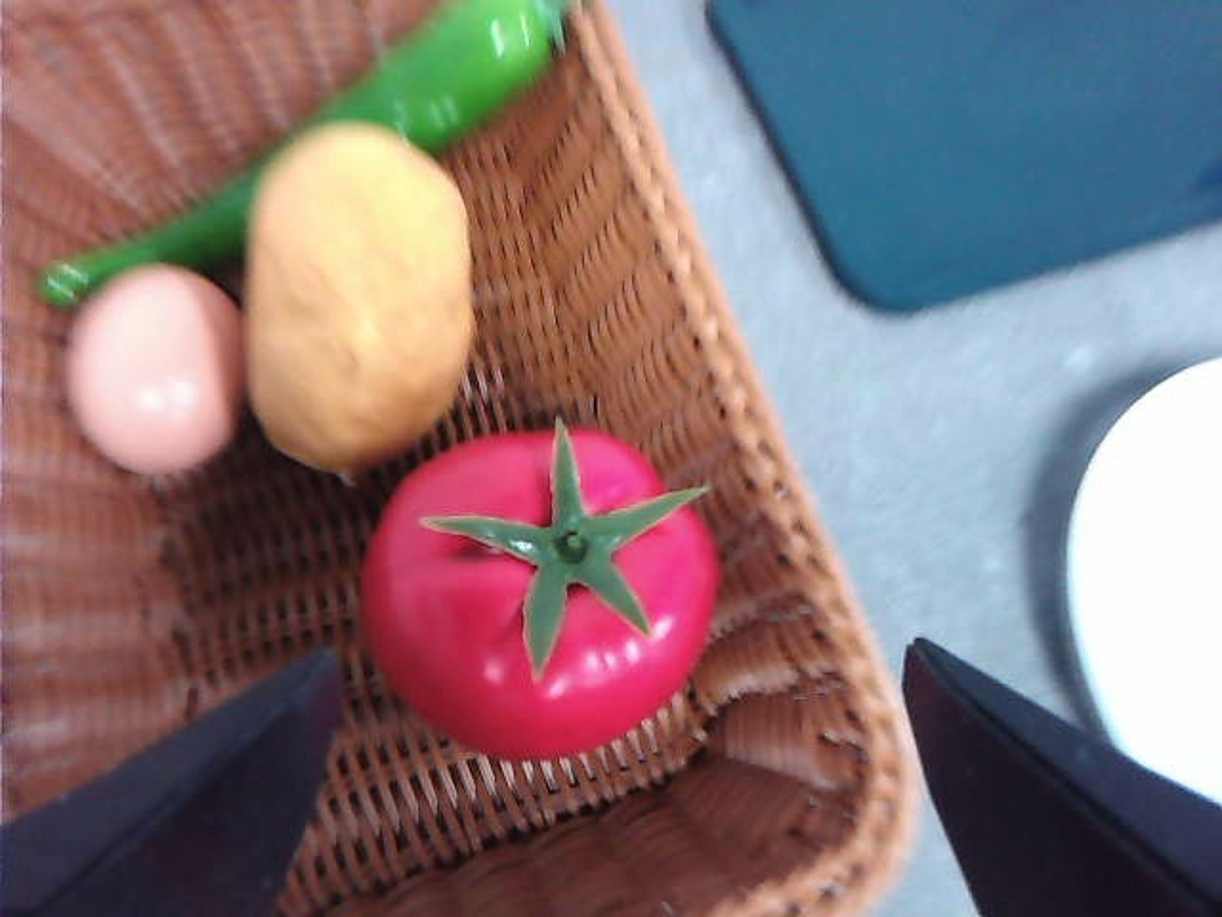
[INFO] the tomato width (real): 82 mm
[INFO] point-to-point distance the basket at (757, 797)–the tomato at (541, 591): 82 mm
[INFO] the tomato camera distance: 182 mm
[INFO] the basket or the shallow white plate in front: The basket
